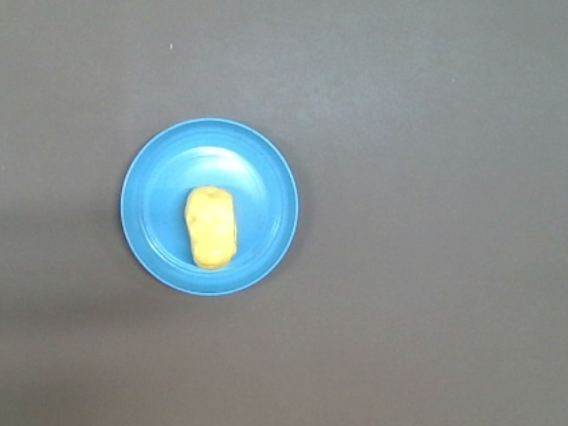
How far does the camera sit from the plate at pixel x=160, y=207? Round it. 59 centimetres
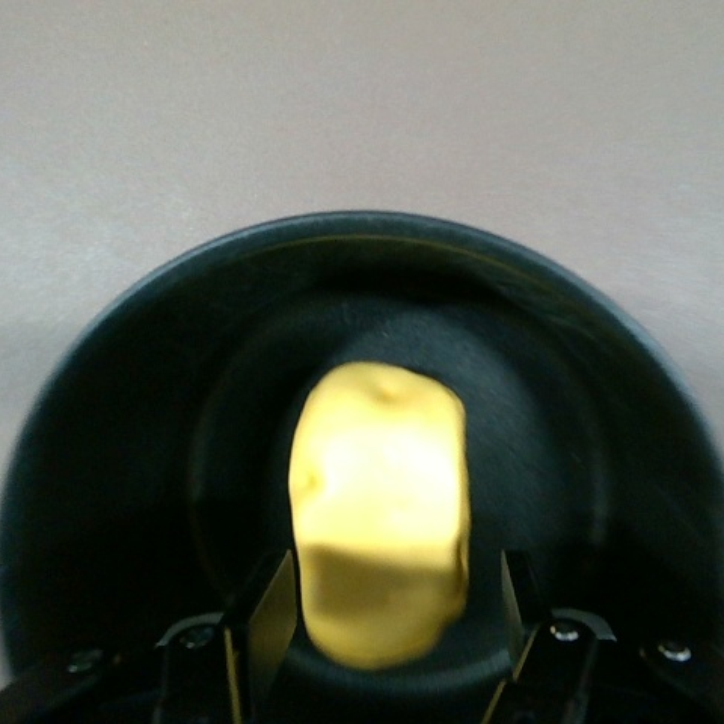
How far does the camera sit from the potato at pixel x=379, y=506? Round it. 17 centimetres
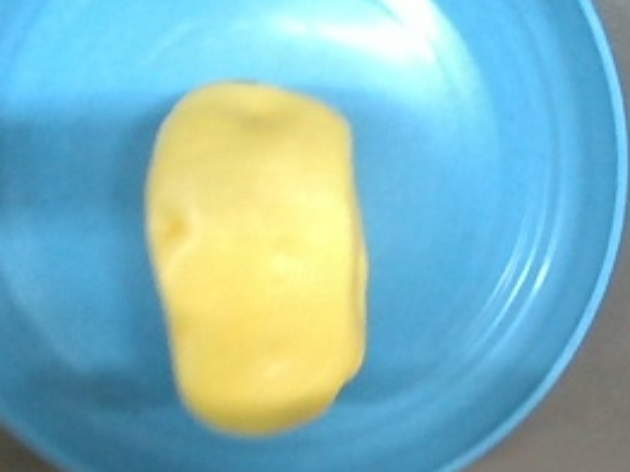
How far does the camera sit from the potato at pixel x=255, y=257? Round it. 22 centimetres
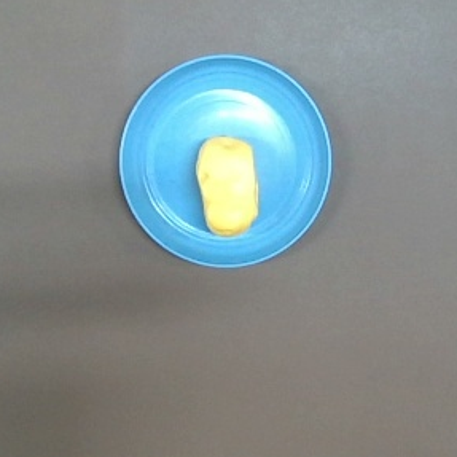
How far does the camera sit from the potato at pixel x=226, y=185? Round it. 55 centimetres
